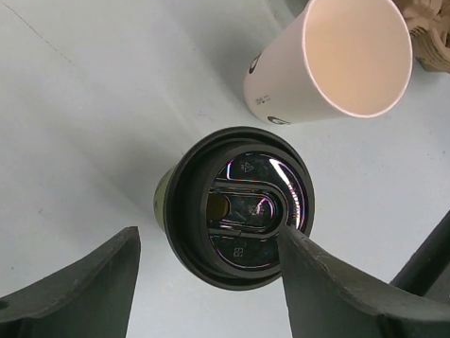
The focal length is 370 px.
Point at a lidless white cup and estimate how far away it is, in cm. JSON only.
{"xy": [334, 56], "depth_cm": 28.5}
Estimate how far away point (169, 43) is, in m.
0.30
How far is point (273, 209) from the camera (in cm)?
19.9
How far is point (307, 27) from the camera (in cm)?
27.2
